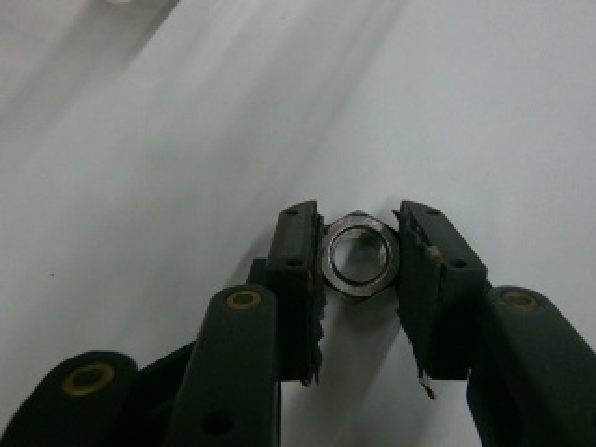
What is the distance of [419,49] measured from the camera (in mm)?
125

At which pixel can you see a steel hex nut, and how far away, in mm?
[358, 282], 94 mm

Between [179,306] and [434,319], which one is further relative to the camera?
[179,306]

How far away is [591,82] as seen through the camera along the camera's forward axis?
119 mm

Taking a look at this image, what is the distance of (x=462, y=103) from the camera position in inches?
4.72

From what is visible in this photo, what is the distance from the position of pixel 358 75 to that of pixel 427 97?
0.022 meters

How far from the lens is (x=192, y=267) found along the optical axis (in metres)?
0.113

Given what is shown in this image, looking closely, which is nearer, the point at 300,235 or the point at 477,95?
the point at 300,235

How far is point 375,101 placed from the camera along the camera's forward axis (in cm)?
12.2

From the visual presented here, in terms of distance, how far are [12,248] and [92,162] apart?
32 millimetres

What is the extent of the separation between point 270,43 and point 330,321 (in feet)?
0.286

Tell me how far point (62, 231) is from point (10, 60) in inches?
2.39

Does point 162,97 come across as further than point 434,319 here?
Yes

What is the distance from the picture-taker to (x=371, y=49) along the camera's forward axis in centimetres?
12.6

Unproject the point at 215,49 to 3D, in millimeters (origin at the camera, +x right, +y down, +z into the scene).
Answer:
(-26, -55, 129)

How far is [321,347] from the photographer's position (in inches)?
4.18

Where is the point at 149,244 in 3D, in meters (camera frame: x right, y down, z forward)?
(-0.041, 0.006, 0.115)

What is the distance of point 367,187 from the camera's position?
116 millimetres
